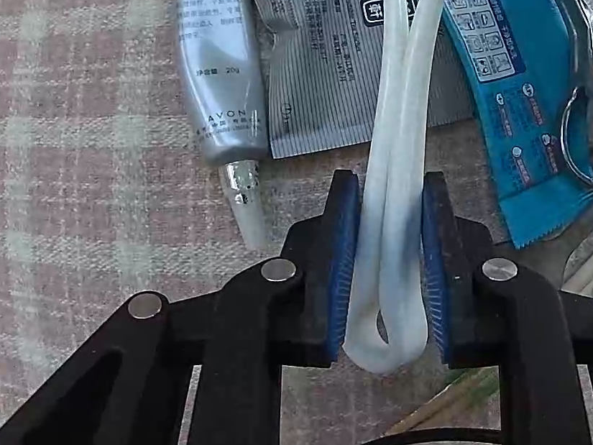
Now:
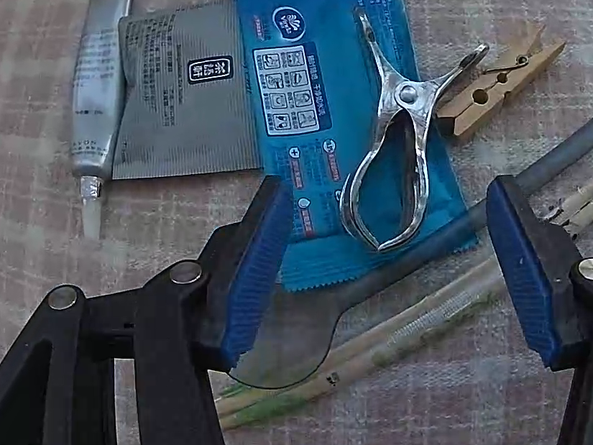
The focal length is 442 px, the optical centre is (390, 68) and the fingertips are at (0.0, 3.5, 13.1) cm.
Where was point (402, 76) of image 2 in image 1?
out of view
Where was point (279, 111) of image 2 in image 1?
[477, 54]
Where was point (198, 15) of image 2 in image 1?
out of view
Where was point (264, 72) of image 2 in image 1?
[455, 12]
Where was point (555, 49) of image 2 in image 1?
out of view
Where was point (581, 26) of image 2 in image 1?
out of view
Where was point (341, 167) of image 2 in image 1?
[544, 110]
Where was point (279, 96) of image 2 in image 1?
[474, 38]
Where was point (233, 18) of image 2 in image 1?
out of view
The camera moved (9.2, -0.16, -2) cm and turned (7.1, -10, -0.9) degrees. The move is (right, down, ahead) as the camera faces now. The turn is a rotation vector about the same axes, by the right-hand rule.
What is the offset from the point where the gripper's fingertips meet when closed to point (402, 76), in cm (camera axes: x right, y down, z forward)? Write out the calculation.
Match in image 1: out of view, so can't triangulate
Estimated depth ≈ 14.7 cm
Right of the camera = (x - centre x) * depth / focal length = (402 - 390) * 14.7 / 442 = 0.4 cm
Down from the camera = (y - centre y) * depth / focal length = (76 - 68) * 14.7 / 442 = 0.3 cm
Offset = (right, down, depth) - fingertips = (0.4, 0.3, 14.7) - (0.0, 3.5, 13.1) = (0.4, -3.2, 1.6) cm
Between the fingers? no
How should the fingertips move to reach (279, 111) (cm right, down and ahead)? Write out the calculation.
Match in image 1: (477, 54)
Lens distortion: small
Corrected for the turn = (477, 54) rotated by (-7.1, 10, 0.9) degrees = (561, 112)
Parallax in x = 561 - 279 = 282 px
Pixels from centre = 561 - 390 = 171 px
Depth = (focal length * move right - pixels from centre * move ahead) / parallax = (442 * 9.2 - 171 * (-2)) / 282 = (4066.4 - (-342)) / 282 = 4408.4 / 282 = 15.6 cm
Right of the camera = (x - centre x) * depth / focal length = (279 - 390) * 15.6 / 442 = -3.9 cm
Down from the camera = (y - centre y) * depth / focal length = (111 - 68) * 15.6 / 442 = 1.5 cm
Offset = (right, down, depth) - fingertips = (-3.9, 1.5, 15.6) - (0.0, 3.5, 13.1) = (-3.9, -2.0, 2.5) cm
Between the fingers? no
